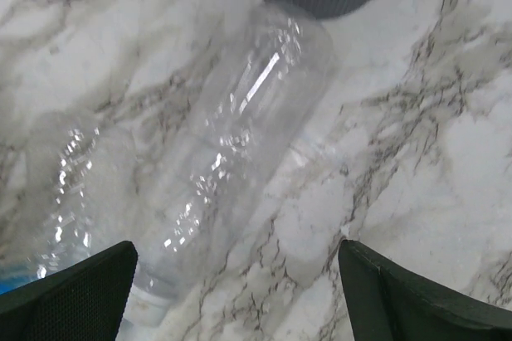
To bring the tool in line with the bottle near (264, 87), nudge it right.
To reach the white cap, the hand has to go left.
Along where the gripper points, the separation between its tips and the white cap is 0.01 meters.
